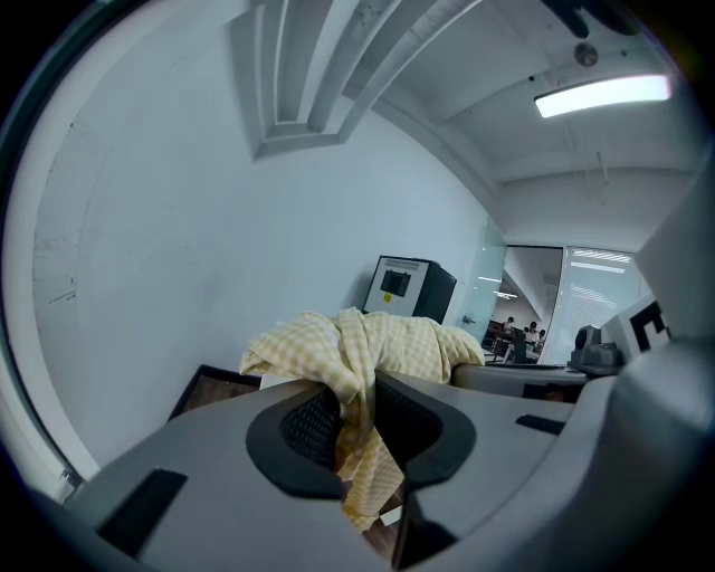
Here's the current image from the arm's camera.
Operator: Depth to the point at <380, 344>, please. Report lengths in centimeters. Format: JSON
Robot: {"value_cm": 10}
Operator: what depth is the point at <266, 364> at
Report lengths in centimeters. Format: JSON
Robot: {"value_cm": 9}
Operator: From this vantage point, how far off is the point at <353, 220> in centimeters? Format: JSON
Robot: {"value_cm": 120}
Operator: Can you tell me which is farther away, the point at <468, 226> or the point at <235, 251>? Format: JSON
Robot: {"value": "point at <468, 226>"}
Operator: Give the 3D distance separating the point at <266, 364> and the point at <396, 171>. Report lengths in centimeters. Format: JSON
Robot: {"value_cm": 163}
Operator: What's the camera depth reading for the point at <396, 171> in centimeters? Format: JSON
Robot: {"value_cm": 127}
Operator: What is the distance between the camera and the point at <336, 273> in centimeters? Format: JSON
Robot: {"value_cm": 122}
